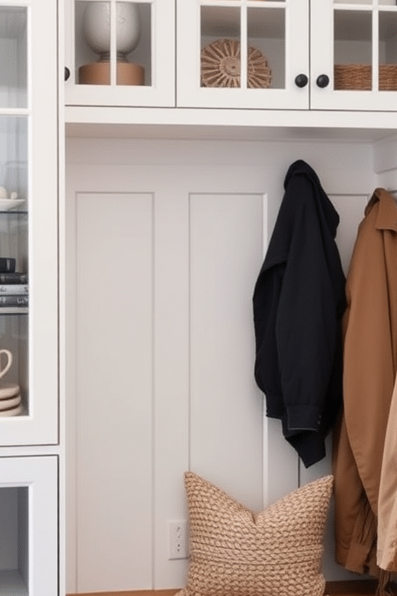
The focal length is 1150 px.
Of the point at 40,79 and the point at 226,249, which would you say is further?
the point at 226,249

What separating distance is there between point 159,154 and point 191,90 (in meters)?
0.34

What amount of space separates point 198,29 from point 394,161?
0.69 metres

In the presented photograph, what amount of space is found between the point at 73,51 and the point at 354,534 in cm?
148

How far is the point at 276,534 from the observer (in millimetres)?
2997

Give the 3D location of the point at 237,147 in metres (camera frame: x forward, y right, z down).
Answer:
(3.22, 0.11, -0.42)

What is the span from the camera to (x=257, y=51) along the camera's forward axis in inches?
115

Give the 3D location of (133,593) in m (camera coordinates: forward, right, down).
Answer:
(3.13, -0.18, 0.82)

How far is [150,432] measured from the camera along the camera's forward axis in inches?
125

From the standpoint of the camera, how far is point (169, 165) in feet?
10.4

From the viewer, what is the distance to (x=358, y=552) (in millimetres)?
3123

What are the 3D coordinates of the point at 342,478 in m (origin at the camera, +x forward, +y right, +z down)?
(3.12, 0.39, 0.49)

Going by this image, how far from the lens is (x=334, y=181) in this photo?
329 cm

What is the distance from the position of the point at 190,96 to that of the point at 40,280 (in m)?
0.61

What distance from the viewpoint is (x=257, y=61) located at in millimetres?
2914

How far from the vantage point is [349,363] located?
9.99 ft

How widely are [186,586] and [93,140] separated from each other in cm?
123

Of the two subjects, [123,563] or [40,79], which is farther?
[123,563]

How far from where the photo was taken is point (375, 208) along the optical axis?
3.15 m

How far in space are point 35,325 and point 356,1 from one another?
1.16 metres
